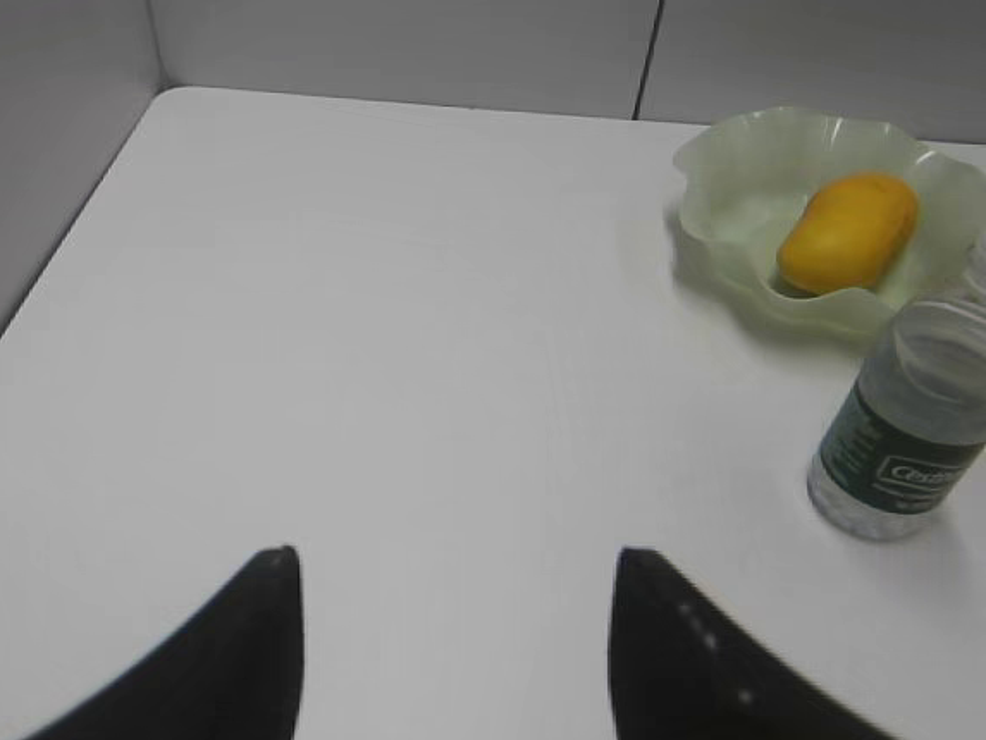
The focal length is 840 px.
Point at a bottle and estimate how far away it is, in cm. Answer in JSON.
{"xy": [907, 431], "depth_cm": 37.0}
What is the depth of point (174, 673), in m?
0.08
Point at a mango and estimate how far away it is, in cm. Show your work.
Location: (857, 222)
Edges: (805, 206), (892, 262)
Apparent size = sqrt((892 - 805)**2 + (262 - 206)**2) = 103 px
True size ~ 6.3 cm
Depth = focal length * true size / apparent size = 840 * 6.3 / 103 = 51.4 cm
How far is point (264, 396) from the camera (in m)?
0.48
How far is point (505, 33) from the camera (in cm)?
66.3
